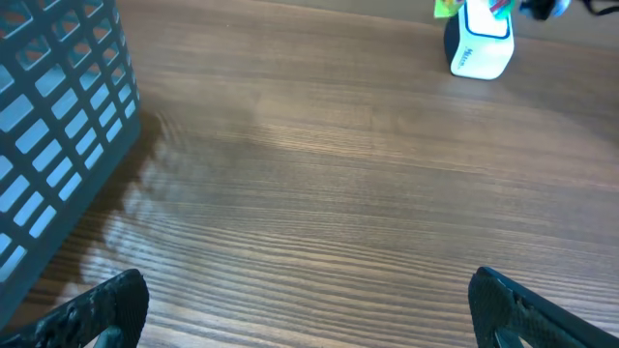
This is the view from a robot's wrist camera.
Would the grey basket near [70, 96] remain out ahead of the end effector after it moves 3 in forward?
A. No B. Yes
B
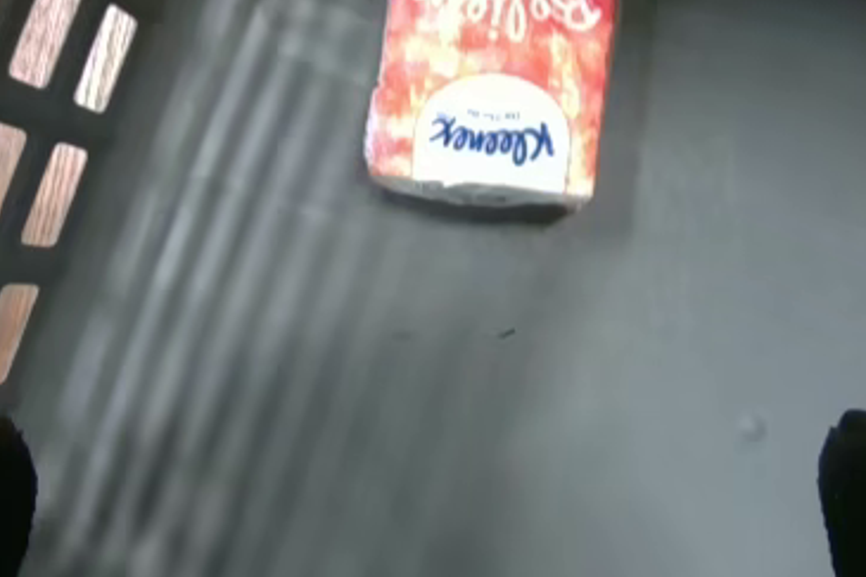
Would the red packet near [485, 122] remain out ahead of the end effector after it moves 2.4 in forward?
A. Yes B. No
A
